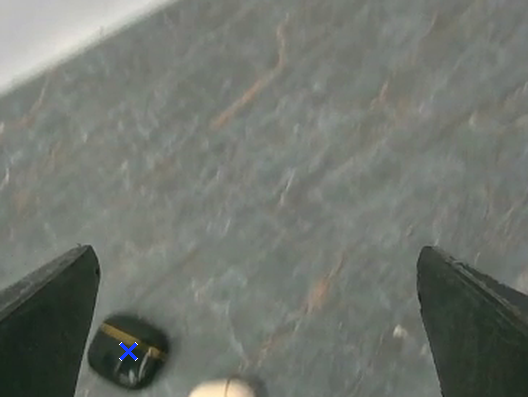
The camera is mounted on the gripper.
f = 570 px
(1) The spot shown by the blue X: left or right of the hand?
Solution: left
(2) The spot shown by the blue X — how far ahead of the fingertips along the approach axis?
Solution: ~72 millimetres
